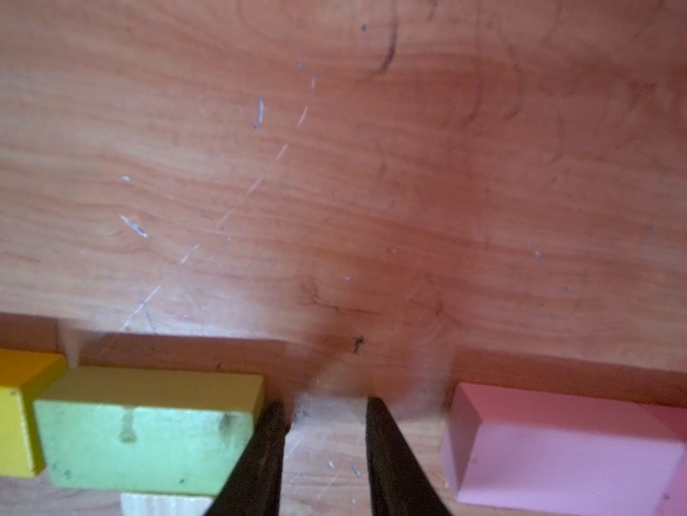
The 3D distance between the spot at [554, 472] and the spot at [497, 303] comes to 4.8 centimeters.
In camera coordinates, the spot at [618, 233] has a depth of 8.7 centimeters.
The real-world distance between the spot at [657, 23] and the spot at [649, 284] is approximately 6.5 centimeters.
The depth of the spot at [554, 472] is 8.9 centimeters.
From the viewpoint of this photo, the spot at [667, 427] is 9.1 centimeters away.
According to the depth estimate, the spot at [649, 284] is 9.1 centimeters from the camera.
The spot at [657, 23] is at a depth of 7.5 centimeters.
